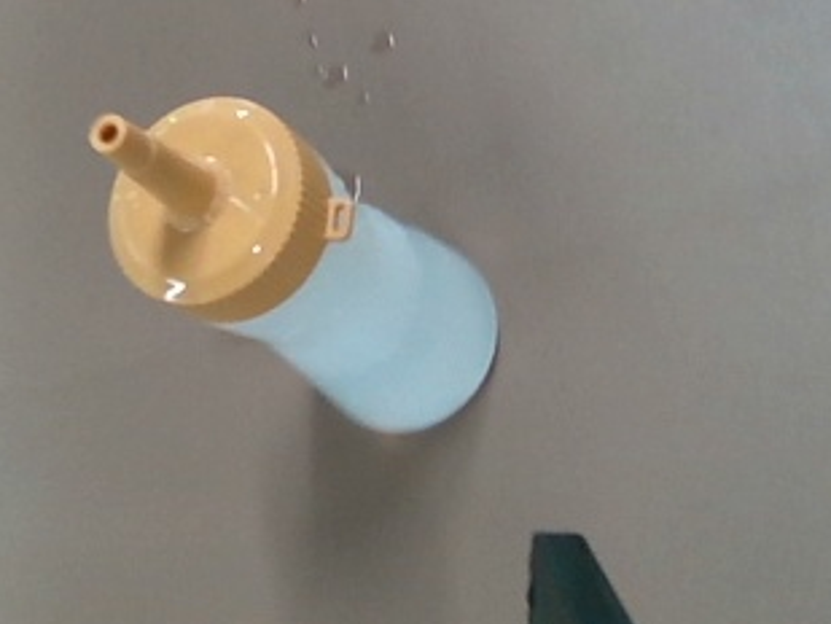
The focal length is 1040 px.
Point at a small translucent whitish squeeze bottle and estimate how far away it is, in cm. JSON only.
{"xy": [238, 229], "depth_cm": 23.9}
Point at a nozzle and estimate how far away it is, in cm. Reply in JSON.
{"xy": [173, 176], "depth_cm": 23.1}
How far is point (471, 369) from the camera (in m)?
0.355
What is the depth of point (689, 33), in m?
0.381
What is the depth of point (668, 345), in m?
0.345
